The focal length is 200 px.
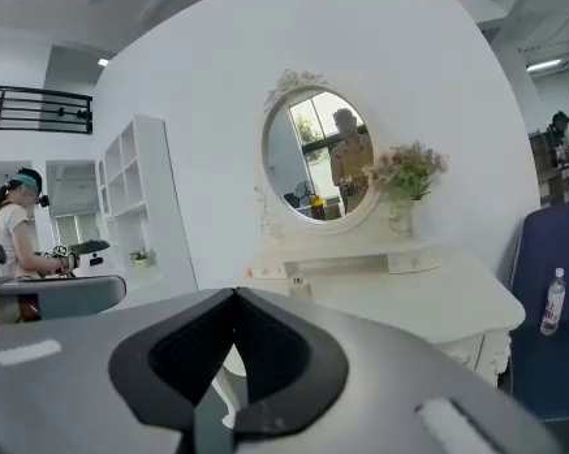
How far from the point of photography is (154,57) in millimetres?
1053

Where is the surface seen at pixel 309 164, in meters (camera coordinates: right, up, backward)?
(0.110, 0.257, -0.806)

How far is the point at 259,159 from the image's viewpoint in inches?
33.58

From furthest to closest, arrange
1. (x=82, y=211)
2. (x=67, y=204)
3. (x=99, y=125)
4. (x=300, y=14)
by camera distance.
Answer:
(x=82, y=211)
(x=67, y=204)
(x=99, y=125)
(x=300, y=14)

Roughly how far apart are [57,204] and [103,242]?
134.57 inches

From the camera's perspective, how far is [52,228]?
2909 mm

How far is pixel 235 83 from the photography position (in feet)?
2.705

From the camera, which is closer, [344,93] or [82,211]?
[344,93]

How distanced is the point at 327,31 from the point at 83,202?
5893mm

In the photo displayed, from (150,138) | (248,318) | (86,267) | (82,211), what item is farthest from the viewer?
(82,211)

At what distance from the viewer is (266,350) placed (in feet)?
0.295

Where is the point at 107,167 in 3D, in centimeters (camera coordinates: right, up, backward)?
(-152.6, 48.1, -120.7)

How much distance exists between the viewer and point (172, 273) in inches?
44.96

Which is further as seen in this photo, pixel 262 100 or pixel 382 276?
pixel 262 100

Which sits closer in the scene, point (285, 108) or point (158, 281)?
point (285, 108)

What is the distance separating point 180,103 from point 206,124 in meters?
0.345

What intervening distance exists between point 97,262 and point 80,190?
2.869m

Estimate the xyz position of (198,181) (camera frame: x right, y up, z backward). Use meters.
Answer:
(-0.514, 0.270, -1.080)

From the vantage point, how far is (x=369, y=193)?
28.14 inches

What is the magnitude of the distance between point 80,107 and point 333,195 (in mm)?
4386

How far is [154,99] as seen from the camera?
113.4 centimetres

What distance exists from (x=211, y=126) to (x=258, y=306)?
1.111 meters

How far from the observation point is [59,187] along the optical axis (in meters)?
2.316
